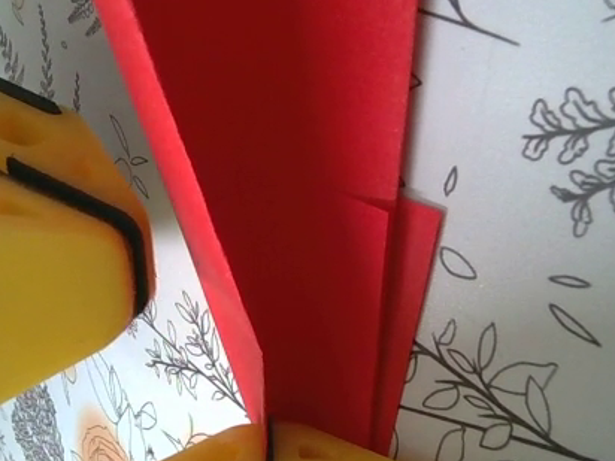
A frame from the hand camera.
* **the creased paper at (285, 97) depth from viewpoint:** 0.08 meters
* **nearest pick (pixel (230, 416), pixel (503, 26)):** pixel (503, 26)
* **pixel (448, 57) depth:** 0.07 meters
* **pixel (354, 164) camera depth:** 0.08 meters
* **pixel (448, 57) ↔ pixel (197, 108) distance:** 0.04 meters
* **pixel (197, 108) depth (from camera):** 0.08 meters
